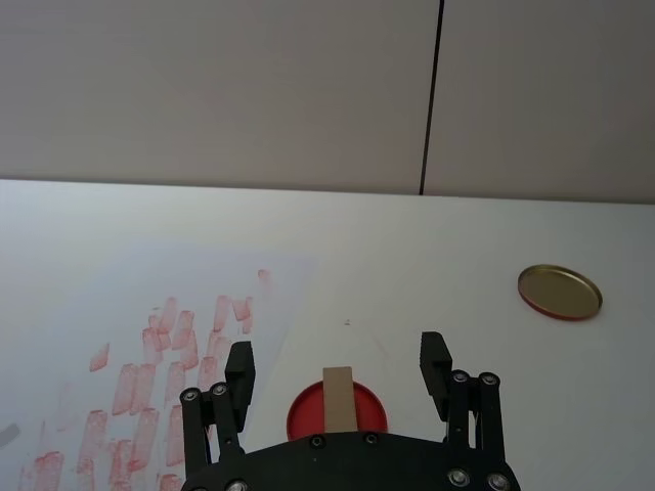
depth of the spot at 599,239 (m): 0.400
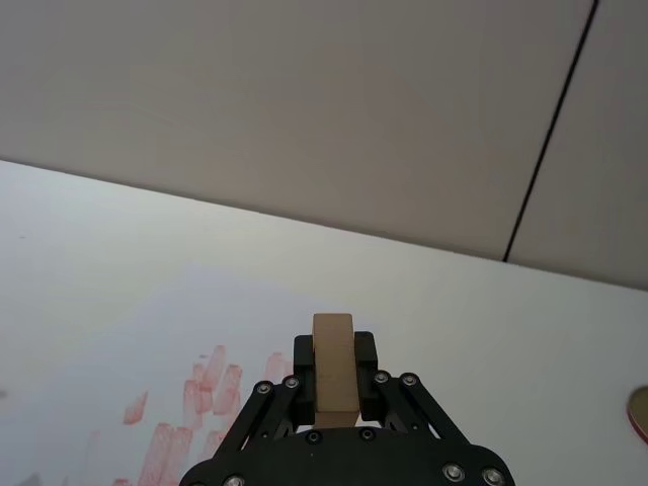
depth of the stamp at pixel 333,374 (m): 0.155
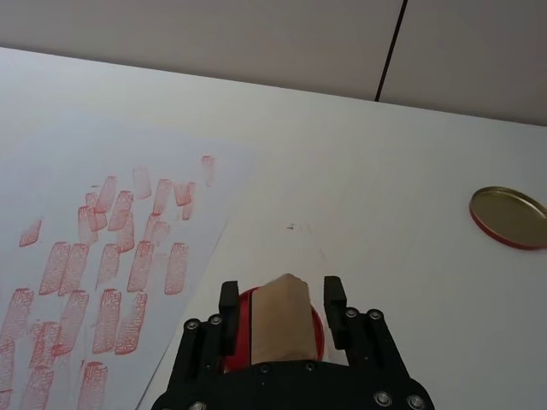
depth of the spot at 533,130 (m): 0.353
